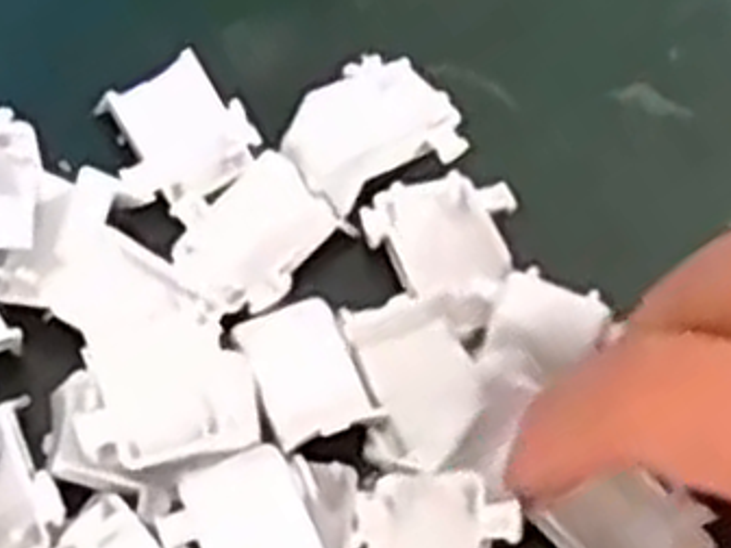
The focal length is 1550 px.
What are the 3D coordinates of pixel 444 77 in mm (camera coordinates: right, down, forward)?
(16, -42, 338)

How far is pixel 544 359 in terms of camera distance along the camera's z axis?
0.936 ft

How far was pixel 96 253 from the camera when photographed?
11.80 inches

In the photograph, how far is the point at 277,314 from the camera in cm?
30.3

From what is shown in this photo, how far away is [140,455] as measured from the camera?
27.3 cm

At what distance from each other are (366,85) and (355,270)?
4.5cm

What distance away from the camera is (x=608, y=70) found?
347mm

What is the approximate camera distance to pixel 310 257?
12.34 inches

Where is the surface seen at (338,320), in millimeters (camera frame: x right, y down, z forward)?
(-5, 9, 301)

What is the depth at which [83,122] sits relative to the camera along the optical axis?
0.332m

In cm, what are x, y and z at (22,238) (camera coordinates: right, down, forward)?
(-6.8, -0.7, 30.5)

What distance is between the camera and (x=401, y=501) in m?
0.277

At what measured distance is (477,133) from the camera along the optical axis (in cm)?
32.8
